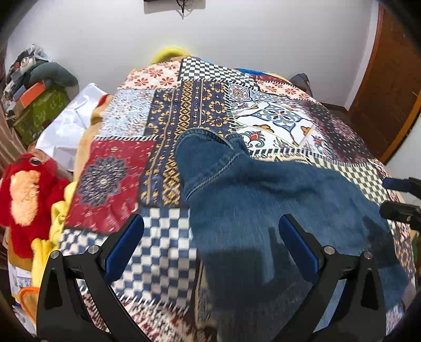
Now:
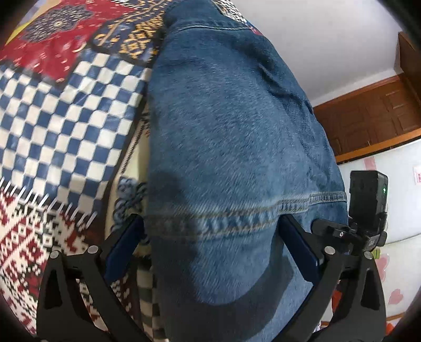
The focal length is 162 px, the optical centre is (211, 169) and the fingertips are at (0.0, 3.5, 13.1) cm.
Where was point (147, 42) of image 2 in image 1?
[178, 186]
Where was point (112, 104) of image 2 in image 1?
[178, 241]
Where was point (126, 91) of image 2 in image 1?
[184, 229]
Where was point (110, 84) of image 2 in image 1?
[171, 228]
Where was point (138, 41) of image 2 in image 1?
[172, 189]
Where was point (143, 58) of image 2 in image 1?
[183, 201]
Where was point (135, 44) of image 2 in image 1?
[171, 192]
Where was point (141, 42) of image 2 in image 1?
[175, 188]
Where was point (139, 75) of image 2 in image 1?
[187, 215]
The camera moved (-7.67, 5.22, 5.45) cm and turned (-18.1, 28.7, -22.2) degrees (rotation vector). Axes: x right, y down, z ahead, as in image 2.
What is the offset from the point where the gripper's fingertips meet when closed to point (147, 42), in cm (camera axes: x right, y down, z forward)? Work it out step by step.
In image 1: (178, 186)
Lens distortion: too large to triangulate
Depth ≈ 11.9 cm
Right of the camera ≈ -6.6 cm
Down from the camera ≈ -13.1 cm
Offset = (right, down, depth) - fingertips = (-6.6, -13.1, 11.9) - (0.0, 3.5, 13.1) = (-6.6, -16.6, -1.2) cm
Is that point where the fingertips would close? no
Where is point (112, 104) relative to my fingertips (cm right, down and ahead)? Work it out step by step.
In image 1: (178, 241)
Lens distortion: too large to triangulate
Depth ≈ 11.4 cm
Right of the camera ≈ -8.6 cm
Down from the camera ≈ -5.7 cm
Offset = (right, down, depth) - fingertips = (-8.6, -5.7, 11.4) - (0.0, 3.5, 13.1) = (-8.6, -9.2, -1.7) cm
Is that point where the fingertips would close? no
